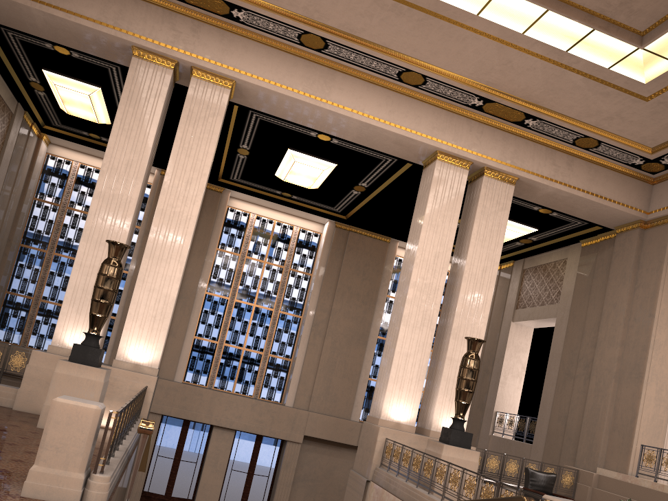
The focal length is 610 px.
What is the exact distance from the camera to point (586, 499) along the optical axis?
11355mm

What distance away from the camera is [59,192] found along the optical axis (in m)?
17.2

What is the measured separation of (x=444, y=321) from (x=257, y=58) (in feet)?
19.7

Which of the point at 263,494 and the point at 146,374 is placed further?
the point at 263,494

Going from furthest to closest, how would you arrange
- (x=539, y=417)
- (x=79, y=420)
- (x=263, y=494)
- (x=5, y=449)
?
1. (x=263, y=494)
2. (x=539, y=417)
3. (x=5, y=449)
4. (x=79, y=420)

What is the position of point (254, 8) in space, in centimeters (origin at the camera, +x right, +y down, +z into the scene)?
(-131, -397, 1060)

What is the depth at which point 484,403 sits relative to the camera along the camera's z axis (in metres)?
17.1

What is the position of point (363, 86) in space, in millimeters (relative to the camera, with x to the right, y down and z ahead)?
(556, -3007, 11701)

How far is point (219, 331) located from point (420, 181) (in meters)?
7.62

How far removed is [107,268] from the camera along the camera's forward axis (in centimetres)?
882

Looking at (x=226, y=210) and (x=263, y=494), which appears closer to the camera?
(x=263, y=494)

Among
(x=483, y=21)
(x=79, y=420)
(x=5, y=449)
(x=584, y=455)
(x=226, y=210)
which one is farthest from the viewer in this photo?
(x=226, y=210)

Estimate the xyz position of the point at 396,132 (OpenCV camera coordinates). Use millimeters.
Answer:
(1168, -2182, 11718)

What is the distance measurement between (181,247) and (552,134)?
7445 mm

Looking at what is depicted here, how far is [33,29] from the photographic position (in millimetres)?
11189

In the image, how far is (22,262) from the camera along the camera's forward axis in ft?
54.6

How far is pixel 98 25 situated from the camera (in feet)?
35.0

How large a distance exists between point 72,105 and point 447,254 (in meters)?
9.02

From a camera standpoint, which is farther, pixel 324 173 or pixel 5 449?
pixel 324 173

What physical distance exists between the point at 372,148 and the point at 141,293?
17.9 feet

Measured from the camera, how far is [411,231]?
40.3 ft

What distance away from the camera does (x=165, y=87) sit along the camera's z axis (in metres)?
10.9

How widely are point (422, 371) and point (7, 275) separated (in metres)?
11.7
